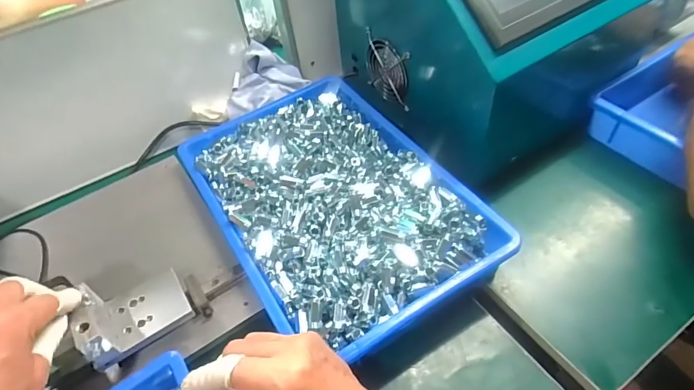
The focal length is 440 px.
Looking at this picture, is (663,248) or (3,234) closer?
(663,248)

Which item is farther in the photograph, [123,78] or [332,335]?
[123,78]

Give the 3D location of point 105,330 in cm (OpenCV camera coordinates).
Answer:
(-22.4, 12.6, 40.9)

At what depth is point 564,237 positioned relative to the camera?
0.498 m

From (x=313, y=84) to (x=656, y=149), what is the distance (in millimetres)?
441

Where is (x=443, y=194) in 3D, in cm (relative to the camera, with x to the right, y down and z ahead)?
(10.6, -0.1, 48.2)

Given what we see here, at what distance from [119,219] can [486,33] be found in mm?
479

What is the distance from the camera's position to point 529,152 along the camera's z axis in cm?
55.4

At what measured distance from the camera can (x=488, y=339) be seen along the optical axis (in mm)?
428

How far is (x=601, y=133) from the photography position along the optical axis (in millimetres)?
566

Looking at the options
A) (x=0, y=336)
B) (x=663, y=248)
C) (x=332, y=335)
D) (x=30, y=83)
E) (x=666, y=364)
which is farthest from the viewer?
(x=666, y=364)

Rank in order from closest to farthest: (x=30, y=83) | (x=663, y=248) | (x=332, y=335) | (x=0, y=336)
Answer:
(x=0, y=336)
(x=332, y=335)
(x=663, y=248)
(x=30, y=83)

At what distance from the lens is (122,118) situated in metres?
0.601

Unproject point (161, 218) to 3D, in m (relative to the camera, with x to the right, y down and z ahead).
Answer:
(-0.230, 0.029, 0.545)

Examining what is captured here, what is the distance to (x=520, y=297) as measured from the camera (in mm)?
453

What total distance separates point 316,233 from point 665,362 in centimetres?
65.4

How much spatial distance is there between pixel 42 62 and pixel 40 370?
38.5cm

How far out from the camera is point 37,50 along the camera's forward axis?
517 mm

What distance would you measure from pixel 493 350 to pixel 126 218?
0.453 m

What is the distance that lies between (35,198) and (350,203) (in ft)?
1.446

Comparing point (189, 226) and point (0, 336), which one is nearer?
point (0, 336)

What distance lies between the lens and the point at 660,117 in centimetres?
61.3

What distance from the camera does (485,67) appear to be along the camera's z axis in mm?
430
